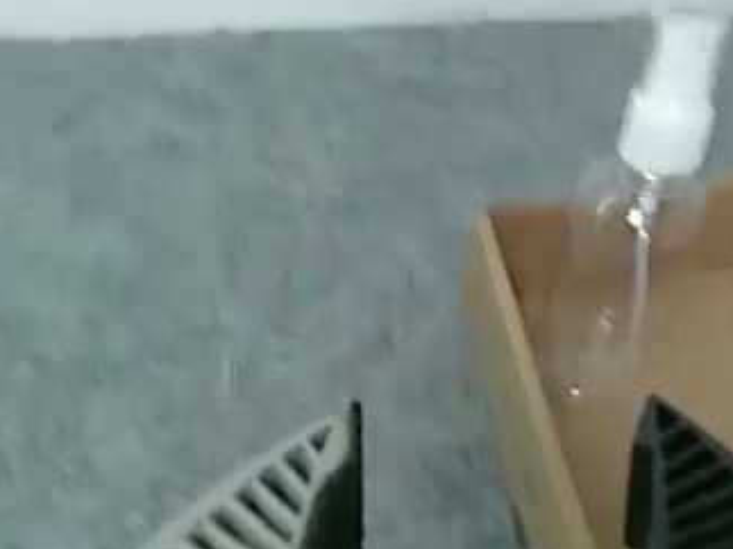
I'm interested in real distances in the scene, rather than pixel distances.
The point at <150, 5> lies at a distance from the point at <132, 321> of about 167 mm.
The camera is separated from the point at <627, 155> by 267 mm.
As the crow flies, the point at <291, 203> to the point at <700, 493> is 292 mm.
